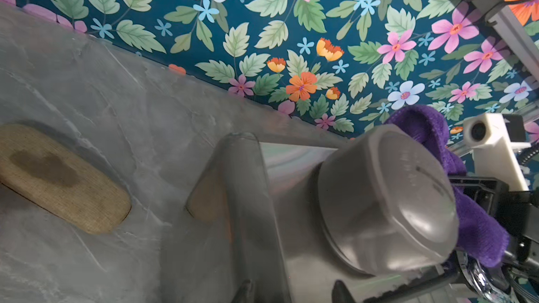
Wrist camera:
Operator: Relative to the wooden block near (29, 162), is steering to the right a move toward or away from it?
Robot: Away from
Operator: After a left-right mirror of this image, would the part of the purple cloth near (476, 220) sit in the right or left half?
Robot: Left
Operator: From the camera's perspective, if the gripper moves sideways to knock the wooden block near (29, 162) aside, is the gripper side farthest from the wooden block near (29, 162) its left or right?
Robot: Right
